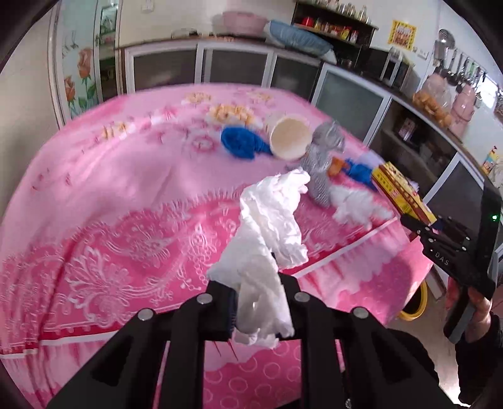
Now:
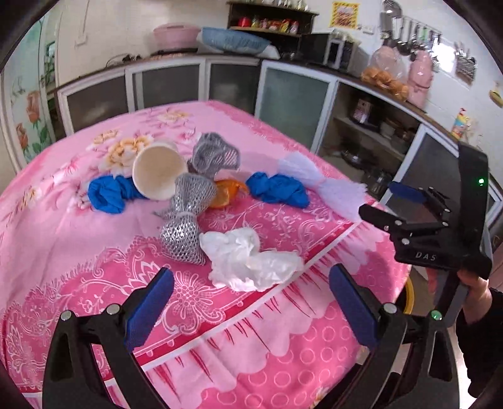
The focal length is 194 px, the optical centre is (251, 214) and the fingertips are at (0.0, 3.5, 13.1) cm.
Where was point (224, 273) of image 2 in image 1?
[351, 213]
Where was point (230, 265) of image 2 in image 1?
[355, 209]
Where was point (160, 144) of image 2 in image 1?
[296, 116]
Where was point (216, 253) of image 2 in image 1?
[344, 200]
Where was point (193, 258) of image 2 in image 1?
[325, 201]
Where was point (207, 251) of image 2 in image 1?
[337, 198]
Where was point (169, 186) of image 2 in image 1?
[295, 150]
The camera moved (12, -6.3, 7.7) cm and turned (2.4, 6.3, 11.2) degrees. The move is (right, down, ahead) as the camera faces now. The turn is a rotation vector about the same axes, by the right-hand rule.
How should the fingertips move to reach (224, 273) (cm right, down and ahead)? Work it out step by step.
In image 1: (351, 213)
Lens distortion: too large to triangulate
Depth ≈ 14.3 cm
Right of the camera ≈ -2.0 cm
Down from the camera ≈ 4.5 cm
From the fingertips = (right, down, depth) − fingertips = (-2.0, 4.5, 14.3) − (0.0, 3.5, 13.1) = (-2.0, 1.0, 1.2) cm
Would the fingertips close on that exact spot? maybe
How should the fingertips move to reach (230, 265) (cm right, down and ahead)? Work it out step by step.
In image 1: (355, 209)
Lens distortion: too large to triangulate
Depth ≈ 13.9 cm
Right of the camera = (x − centre x) × depth ÷ focal length = (230 − 251) × 13.9 ÷ 194 = -1.5 cm
Down from the camera = (y − centre y) × depth ÷ focal length = (265 − 214) × 13.9 ÷ 194 = 3.7 cm
From the fingertips = (right, down, depth) − fingertips = (-1.5, 3.7, 13.9) − (0.0, 3.5, 13.1) = (-1.5, 0.2, 0.8) cm
Would the fingertips close on that exact spot? maybe
